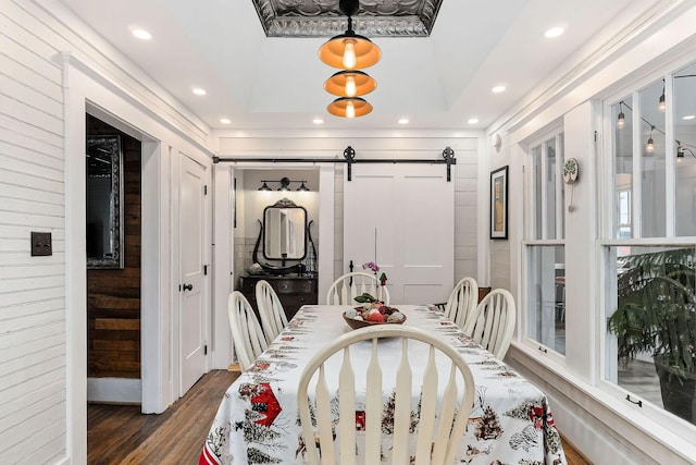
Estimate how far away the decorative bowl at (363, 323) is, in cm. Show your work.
Endpoints: (342, 317), (405, 320)
Actual size ≈ 32.3 cm
Size in pixels = √((405 − 342)² + (320 − 317)²) = 63 px
Focal length ≈ 390 px
Depth = focal length × actual size ÷ size in pixels = 390 × 32.3 ÷ 63 = 200.0 cm
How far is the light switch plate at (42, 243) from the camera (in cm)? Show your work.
Endpoints: (41, 231), (41, 256)
Actual size ≈ 11.2 cm
Size in pixels = 256 − 231 = 25 px
Depth = focal length × actual size ÷ size in pixels = 390 × 11.2 ÷ 25 = 174.7 cm
